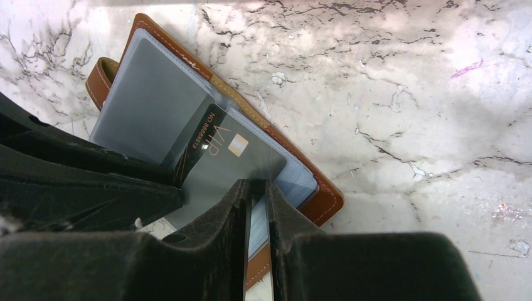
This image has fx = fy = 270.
To get to the black credit card marked VIP at column 196, row 148, must the brown card holder at column 324, row 205 move right or left in the picture? left
The black credit card marked VIP at column 196, row 148 stays where it is. Does the brown card holder at column 324, row 205 need to move up or down in the image to get there? up
